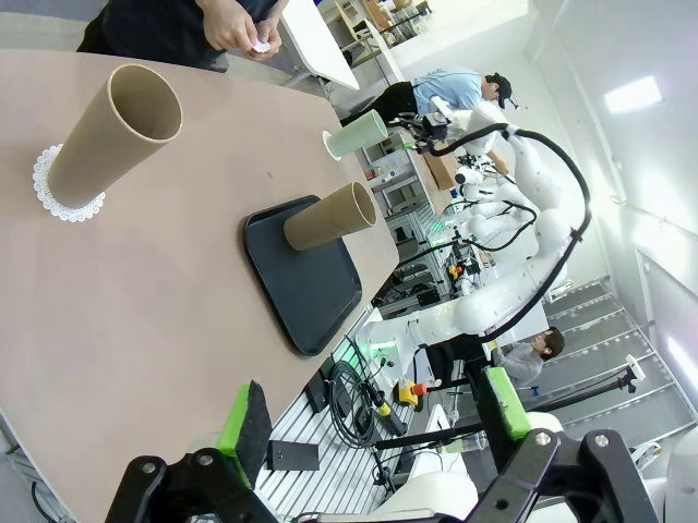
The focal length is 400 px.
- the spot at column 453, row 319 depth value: 110.2 cm.
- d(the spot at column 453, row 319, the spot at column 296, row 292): 57.8 cm.
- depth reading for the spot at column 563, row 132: 428.3 cm.
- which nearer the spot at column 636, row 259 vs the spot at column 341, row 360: The spot at column 341, row 360.
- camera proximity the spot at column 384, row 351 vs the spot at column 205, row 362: The spot at column 205, row 362.
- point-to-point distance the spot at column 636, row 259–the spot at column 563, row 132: 182.5 cm.
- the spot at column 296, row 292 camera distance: 69.3 cm.
